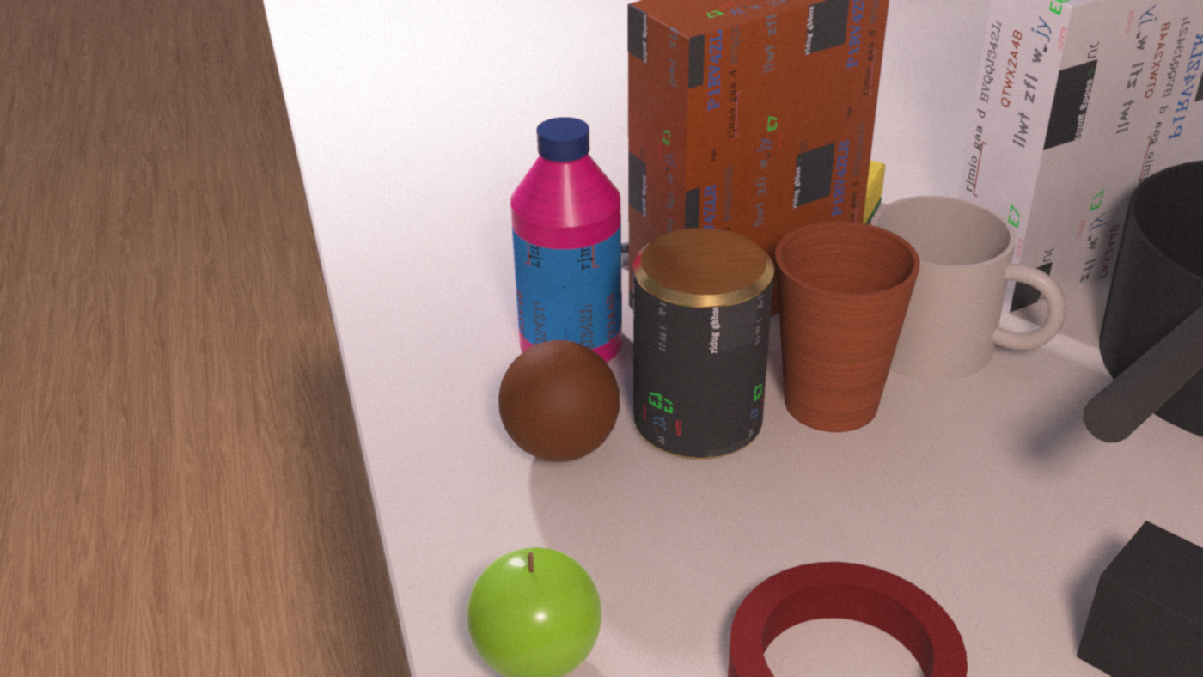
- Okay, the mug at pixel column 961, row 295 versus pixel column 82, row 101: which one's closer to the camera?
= mug at pixel column 961, row 295
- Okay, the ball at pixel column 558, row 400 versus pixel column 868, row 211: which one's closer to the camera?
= ball at pixel column 558, row 400
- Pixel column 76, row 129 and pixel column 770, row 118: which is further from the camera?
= pixel column 76, row 129
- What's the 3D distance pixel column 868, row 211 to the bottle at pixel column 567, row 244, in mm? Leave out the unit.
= 271
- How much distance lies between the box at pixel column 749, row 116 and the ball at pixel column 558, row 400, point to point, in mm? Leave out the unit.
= 198
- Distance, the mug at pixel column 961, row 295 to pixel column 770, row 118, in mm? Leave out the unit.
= 148
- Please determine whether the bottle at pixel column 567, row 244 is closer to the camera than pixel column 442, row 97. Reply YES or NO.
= YES
